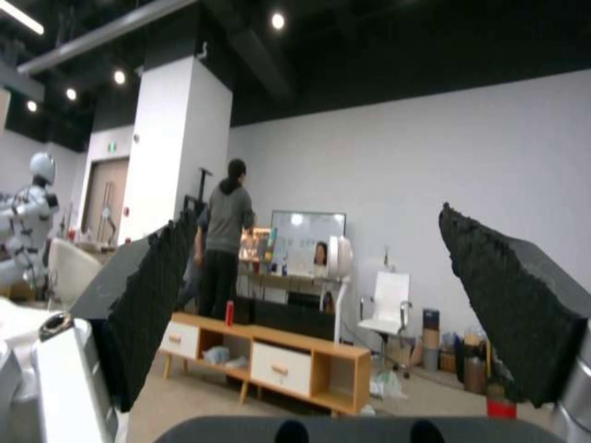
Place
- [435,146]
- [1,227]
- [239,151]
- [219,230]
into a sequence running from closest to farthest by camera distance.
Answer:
1. [1,227]
2. [219,230]
3. [435,146]
4. [239,151]

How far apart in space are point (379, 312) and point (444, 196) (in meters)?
1.83

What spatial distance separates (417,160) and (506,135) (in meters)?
1.21

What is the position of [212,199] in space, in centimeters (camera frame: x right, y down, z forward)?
(-94.2, -15.8, 335.5)

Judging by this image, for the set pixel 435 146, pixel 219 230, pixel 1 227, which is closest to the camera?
pixel 1 227

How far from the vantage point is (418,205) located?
15.629 feet

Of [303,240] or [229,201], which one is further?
[303,240]

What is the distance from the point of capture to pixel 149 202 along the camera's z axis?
4.75 m

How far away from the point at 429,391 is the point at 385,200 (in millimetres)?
2544

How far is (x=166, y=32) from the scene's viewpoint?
5.05m

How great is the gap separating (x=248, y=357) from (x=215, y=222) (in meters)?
1.34

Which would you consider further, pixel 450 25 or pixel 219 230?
pixel 450 25

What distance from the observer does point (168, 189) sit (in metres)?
4.59

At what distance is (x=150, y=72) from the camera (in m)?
5.10

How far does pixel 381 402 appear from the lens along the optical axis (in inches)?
98.88

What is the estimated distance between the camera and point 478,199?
4.41 meters

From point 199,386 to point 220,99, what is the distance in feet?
12.98

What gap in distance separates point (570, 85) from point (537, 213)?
1.38 m

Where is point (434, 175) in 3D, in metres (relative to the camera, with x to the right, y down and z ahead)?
(2.138, -0.493, 4.712)

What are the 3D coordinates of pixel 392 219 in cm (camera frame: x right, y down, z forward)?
(154.3, 1.7, 492.4)

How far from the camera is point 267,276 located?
12.080 feet

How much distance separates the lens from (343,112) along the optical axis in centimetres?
549.7
